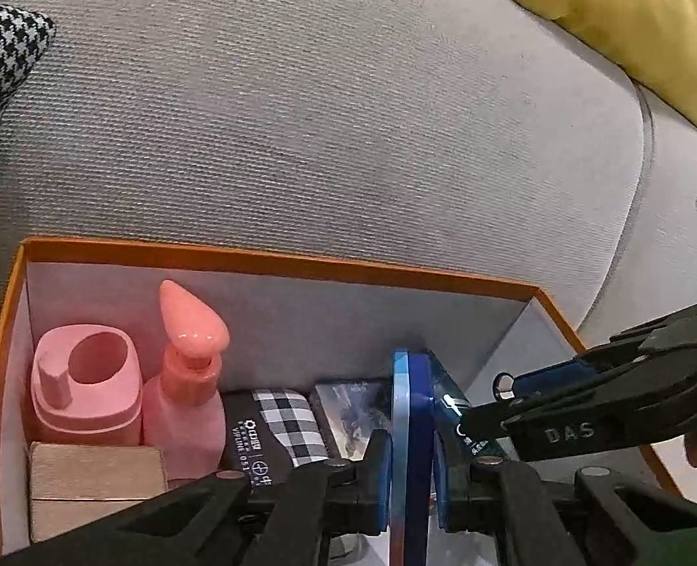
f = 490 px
Prompt: What's the range from the camera to the spot at (x=521, y=148)?
Response: 12.1 inches.

Prompt: Check whether the distance from the camera to the spot at (x=309, y=551) exceeds 4 inches. True or false?
Response: False.

Prompt: Quick one: depth of the spot at (x=214, y=89)?
Response: 8.5 inches.

Prompt: Tell me how far into the scene the spot at (x=502, y=79) sits, measured from the camera.
Response: 11.1 inches.

Prompt: camera to the spot at (x=149, y=53) distance pls
Response: 7.7 inches.

Prompt: Could you estimate how far the spot at (x=244, y=131) is from the camera?
Response: 9.1 inches.

